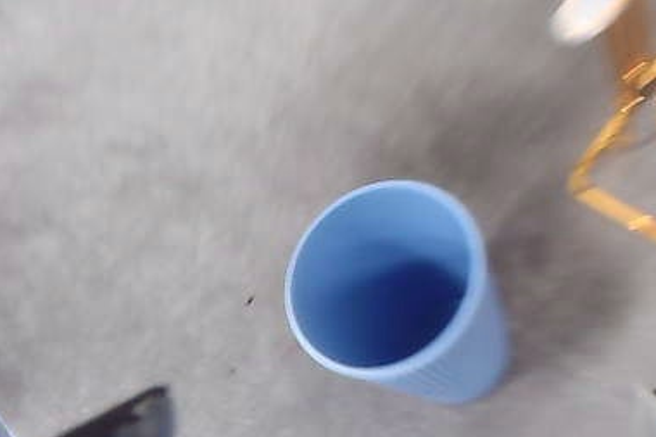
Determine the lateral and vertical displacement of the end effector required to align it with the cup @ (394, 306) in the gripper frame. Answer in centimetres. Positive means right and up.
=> [-1.2, -8.6]
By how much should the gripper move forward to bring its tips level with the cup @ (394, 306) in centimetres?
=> 22.6
